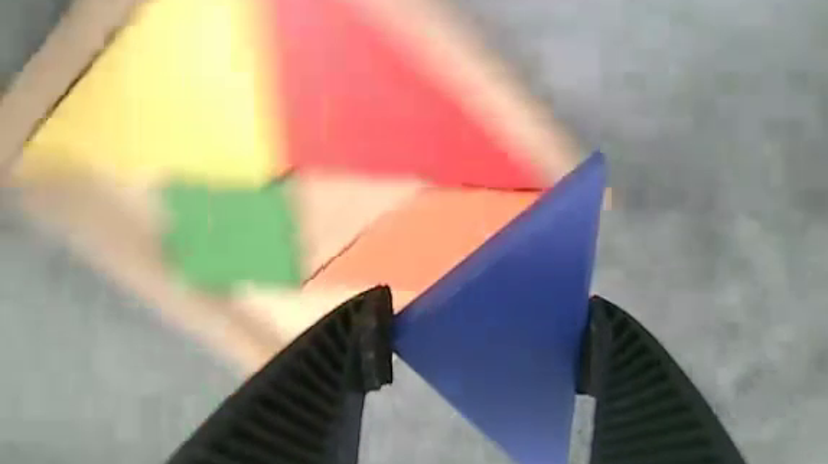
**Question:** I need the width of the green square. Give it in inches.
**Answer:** 1.5 in

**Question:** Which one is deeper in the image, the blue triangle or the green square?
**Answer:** The green square

